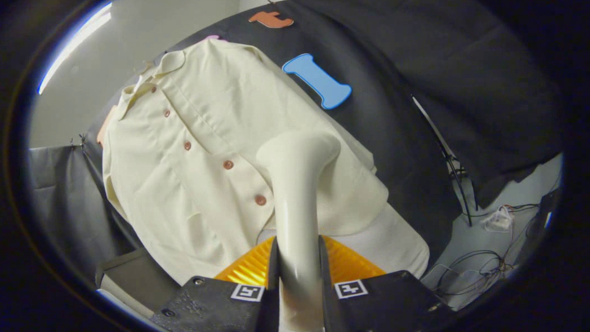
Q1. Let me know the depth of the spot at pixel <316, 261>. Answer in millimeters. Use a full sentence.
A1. The distance from the camera to the spot at pixel <316, 261> is 114 millimeters.

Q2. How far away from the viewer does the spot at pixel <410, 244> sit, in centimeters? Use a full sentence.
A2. The range from the camera to the spot at pixel <410, 244> is 20.1 centimeters.

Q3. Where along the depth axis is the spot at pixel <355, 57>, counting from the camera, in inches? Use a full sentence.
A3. Measured from the camera, the spot at pixel <355, 57> is 24.2 inches away.

